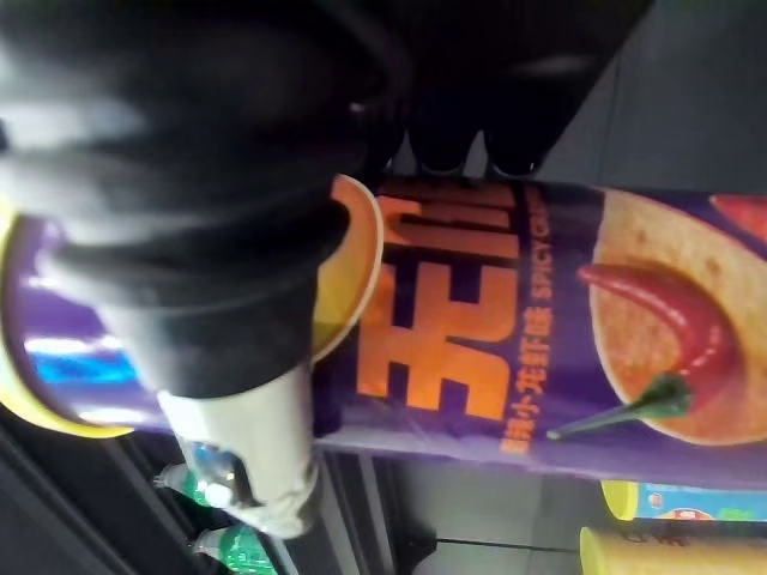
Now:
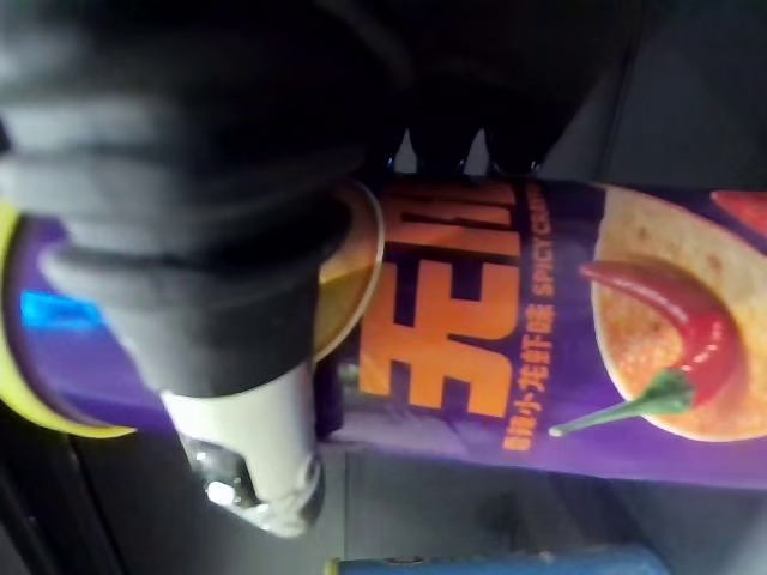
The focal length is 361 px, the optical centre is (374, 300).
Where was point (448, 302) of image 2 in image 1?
moved
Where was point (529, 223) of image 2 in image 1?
on the gripper
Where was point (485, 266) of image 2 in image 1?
moved
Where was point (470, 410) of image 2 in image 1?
moved
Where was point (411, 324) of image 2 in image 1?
moved
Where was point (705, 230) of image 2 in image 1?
moved
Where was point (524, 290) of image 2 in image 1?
moved
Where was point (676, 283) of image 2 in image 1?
moved
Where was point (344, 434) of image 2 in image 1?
on the gripper
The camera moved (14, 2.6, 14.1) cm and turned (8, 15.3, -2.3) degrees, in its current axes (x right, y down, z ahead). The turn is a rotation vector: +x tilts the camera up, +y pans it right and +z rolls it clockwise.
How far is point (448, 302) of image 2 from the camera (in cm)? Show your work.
In image 1: it moved, so can't triangulate
Depth ≈ 7.4 cm
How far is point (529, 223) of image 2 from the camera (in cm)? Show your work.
In image 1: it moves with the camera, so can't triangulate
Depth ≈ 7.8 cm
